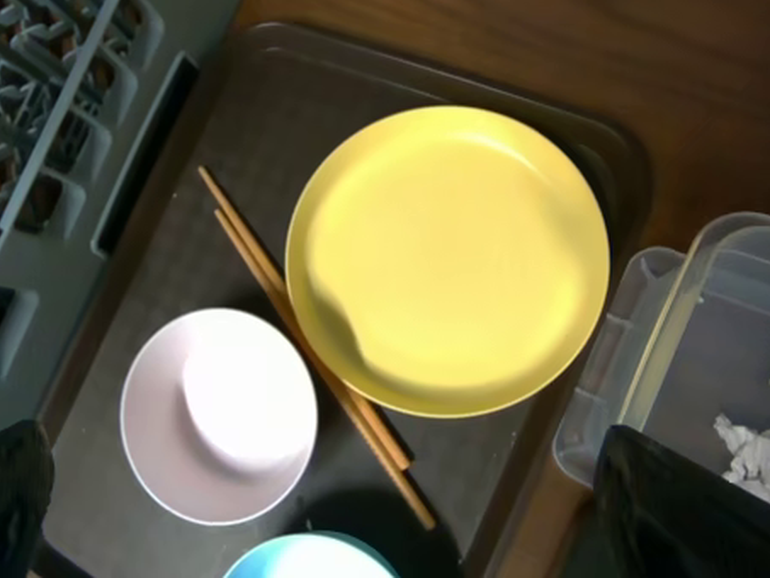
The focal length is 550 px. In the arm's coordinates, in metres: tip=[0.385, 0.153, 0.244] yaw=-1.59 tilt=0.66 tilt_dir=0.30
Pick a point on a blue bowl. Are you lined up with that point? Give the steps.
Blue bowl: at (323, 553)
Spot straight below the gripper: (410, 406)
Error right in the image ≈ -0.051 m
Error up in the image ≈ -0.083 m
Image right, in the arm's axes = (cos(yaw), sin(yaw)) = (cos(-1.59), sin(-1.59)) = (-0.019, -1.000)
Image up, in the arm's axes = (-sin(yaw), cos(yaw)) = (1.000, -0.019)
Move = error right × image right + error up × image up = -0.051 × (-0.019, -1.000) + (-0.083) × (1.000, -0.019) = (-0.082, 0.053) m
Target = tip + move = (0.385, 0.153) + (-0.082, 0.053) = (0.303, 0.206) m
Distance to move = √((-0.082)² + 0.053²) = 0.098 m
Lined up (within 0.02 m)? 0.098 ≥ 0.02, so no
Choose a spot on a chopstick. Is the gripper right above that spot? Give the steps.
Chopstick: at (250, 243)
Spot straight below the gripper: (410, 406)
Error right in the image ≈ -0.106 m
Error up in the image ≈ 0.104 m
Image right, in the arm's axes = (cos(yaw), sin(yaw)) = (cos(-1.59), sin(-1.59)) = (-0.019, -1.000)
Image up, in the arm's axes = (-sin(yaw), cos(yaw)) = (1.000, -0.019)
Move = error right × image right + error up × image up = -0.106 × (-0.019, -1.000) + 0.104 × (1.000, -0.019) = (0.106, 0.104) m
Target = tip + move = (0.385, 0.153) + (0.106, 0.104) = (0.491, 0.257) m
Distance to move = √(0.106² + 0.104²) = 0.148 m
Lined up (within 0.02 m)? 0.148 ≥ 0.02, so no
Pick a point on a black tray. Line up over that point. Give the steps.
Black tray: at (296, 85)
Spot straight below the gripper: (410, 406)
Error right in the image ≈ -0.075 m
Error up in the image ≈ 0.217 m
Image right, in the arm's axes = (cos(yaw), sin(yaw)) = (cos(-1.59), sin(-1.59)) = (-0.019, -1.000)
Image up, in the arm's axes = (-sin(yaw), cos(yaw)) = (1.000, -0.019)
Move = error right × image right + error up × image up = -0.075 × (-0.019, -1.000) + 0.217 × (1.000, -0.019) = (0.218, 0.071) m
Target = tip + move = (0.385, 0.153) + (0.218, 0.071) = (0.603, 0.224) m
Distance to move = √(0.218² + 0.071²) = 0.229 m
Lined up already (within 0.02 m)? 0.229 ≥ 0.02, so no
